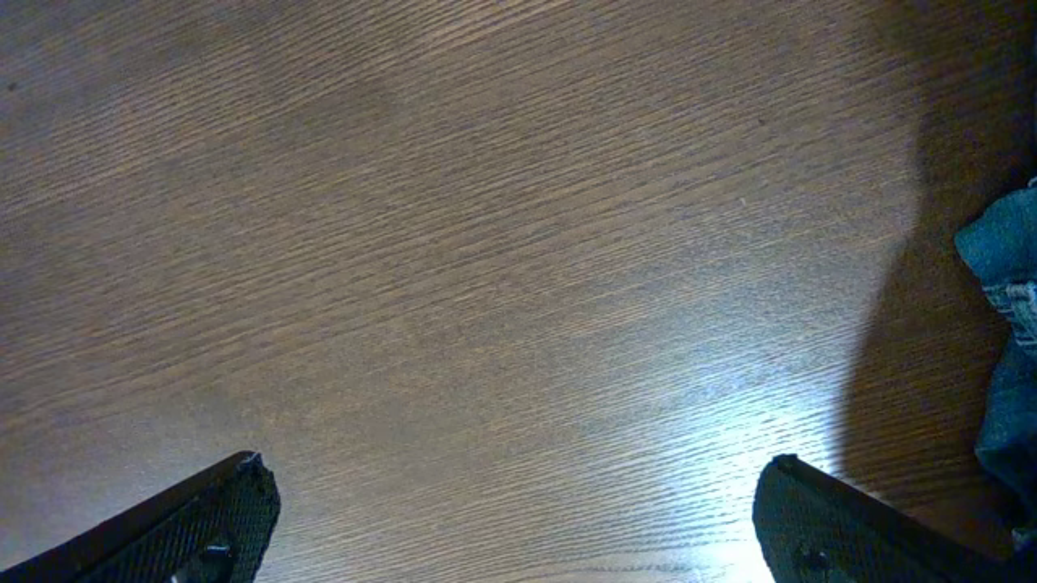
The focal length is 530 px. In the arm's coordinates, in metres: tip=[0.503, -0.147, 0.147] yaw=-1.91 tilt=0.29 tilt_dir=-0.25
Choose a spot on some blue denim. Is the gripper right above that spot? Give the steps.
Blue denim: pixel (995, 242)
Where the gripper would land: (523, 319)
Offset right in the image ~ 0.200 m
Offset up in the image ~ 0.039 m
Image right, in the arm's axes = (cos(yaw), sin(yaw)) = (cos(-1.91), sin(-1.91)) = (-0.333, -0.943)
Image up, in the arm's axes = (-sin(yaw), cos(yaw)) = (0.943, -0.333)
Move = offset right * image right + offset up * image up = 0.200 * (-0.333, -0.943) + 0.039 * (0.943, -0.333) = (-0.030, -0.202) m
Target = tip + move = (0.503, -0.147) + (-0.030, -0.202) = (0.473, -0.349) m
Distance to move = sqrt((-0.030)**2 + (-0.202)**2) = 0.204 m
Lined up (within 0.02 m)? 0.204 >= 0.02, so no
